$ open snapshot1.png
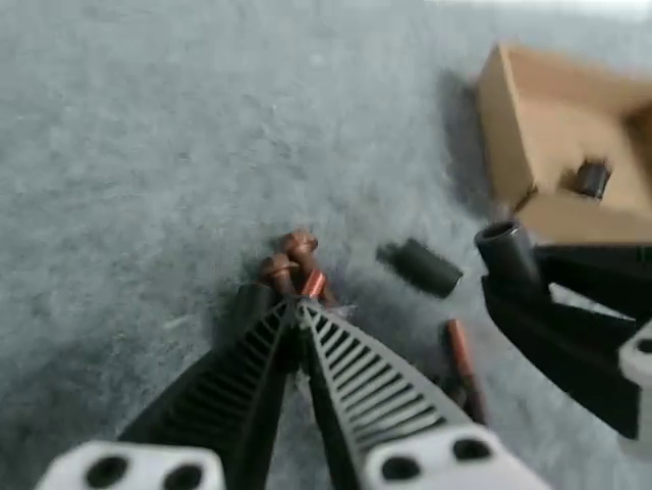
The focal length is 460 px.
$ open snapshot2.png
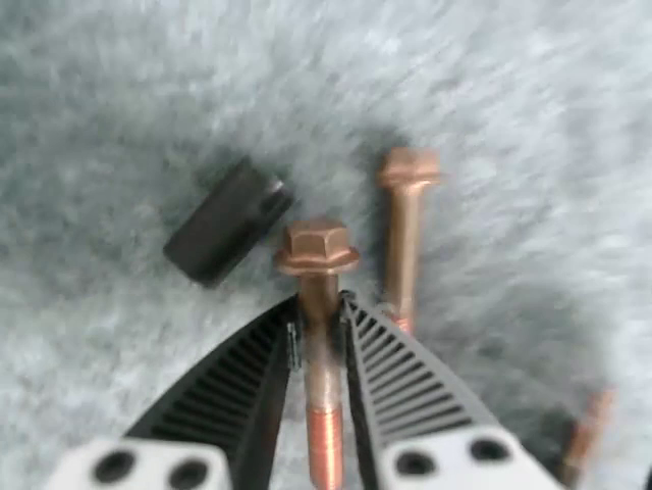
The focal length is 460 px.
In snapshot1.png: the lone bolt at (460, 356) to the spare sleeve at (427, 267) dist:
4 cm.
